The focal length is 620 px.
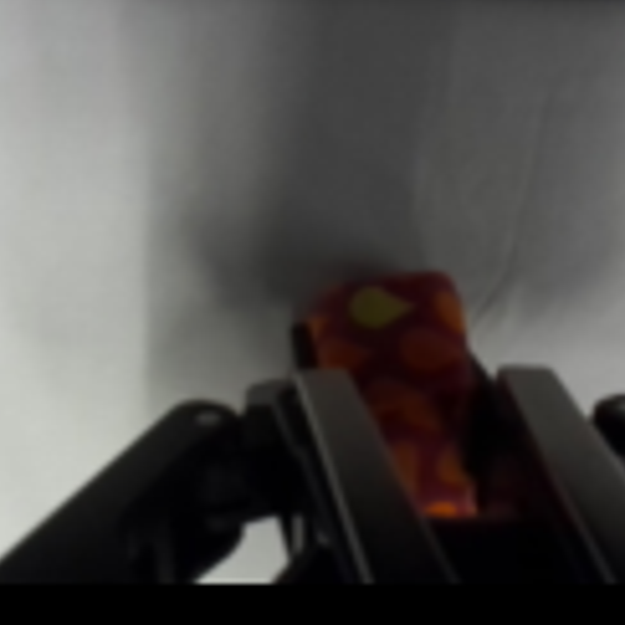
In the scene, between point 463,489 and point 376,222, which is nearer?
point 463,489

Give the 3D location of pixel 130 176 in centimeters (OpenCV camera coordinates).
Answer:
(-4.7, -3.5, 15.5)

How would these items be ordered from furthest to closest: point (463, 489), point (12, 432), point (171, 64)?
point (12, 432)
point (171, 64)
point (463, 489)

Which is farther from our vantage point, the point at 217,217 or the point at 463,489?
the point at 217,217

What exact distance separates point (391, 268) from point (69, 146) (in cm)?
9.0

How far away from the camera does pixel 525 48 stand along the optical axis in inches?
5.91

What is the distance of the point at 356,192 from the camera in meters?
0.159

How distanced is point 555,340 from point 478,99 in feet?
0.225

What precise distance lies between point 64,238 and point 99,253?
0.034ft

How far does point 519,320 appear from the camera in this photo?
17.3cm

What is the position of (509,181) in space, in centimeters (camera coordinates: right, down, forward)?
(5.0, -3.3, 16.1)

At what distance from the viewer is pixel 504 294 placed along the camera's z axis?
17.1 centimetres

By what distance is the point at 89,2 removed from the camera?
14.0 cm

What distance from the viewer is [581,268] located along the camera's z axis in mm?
169

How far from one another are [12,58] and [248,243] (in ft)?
0.245

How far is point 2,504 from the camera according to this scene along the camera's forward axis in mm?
186

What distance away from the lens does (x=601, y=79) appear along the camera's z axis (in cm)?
15.4

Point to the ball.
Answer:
(397, 361)
